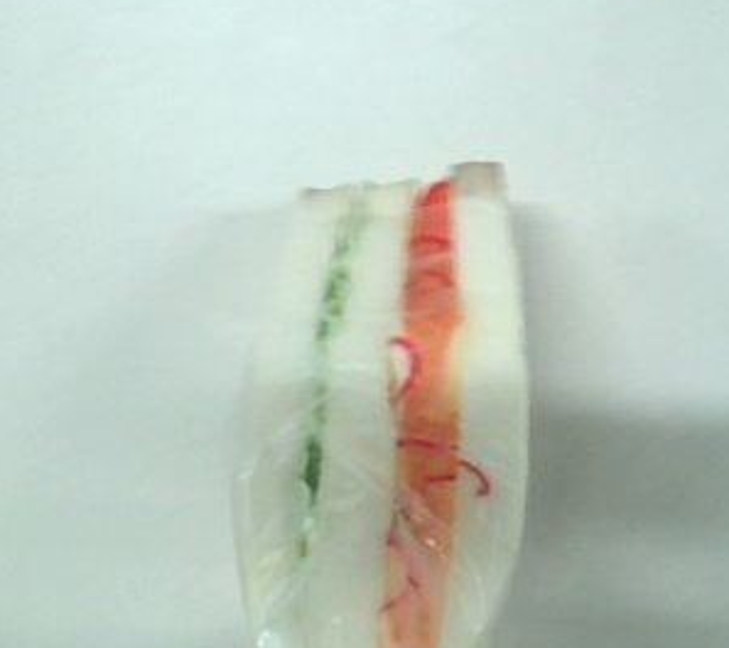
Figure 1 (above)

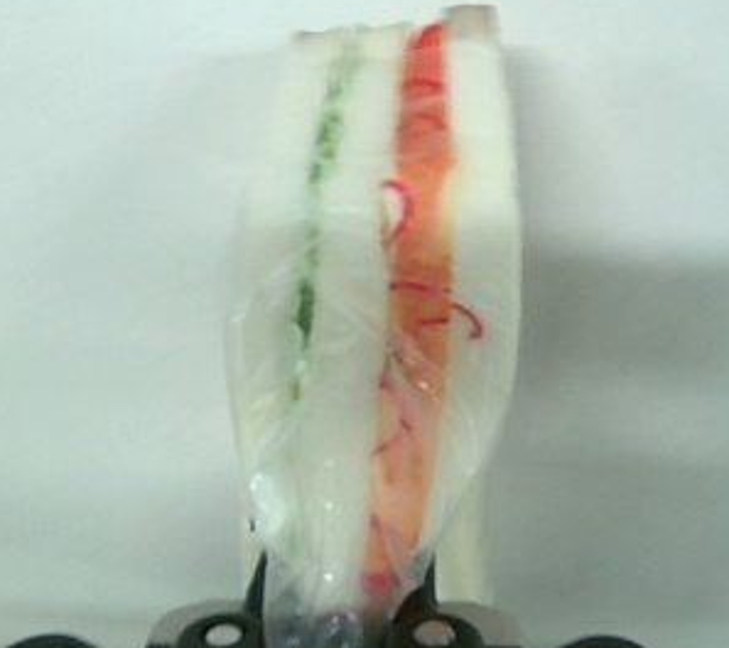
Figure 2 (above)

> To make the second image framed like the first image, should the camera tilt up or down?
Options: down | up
up
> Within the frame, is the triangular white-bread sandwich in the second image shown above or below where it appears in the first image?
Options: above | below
above
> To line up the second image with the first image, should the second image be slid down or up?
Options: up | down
down
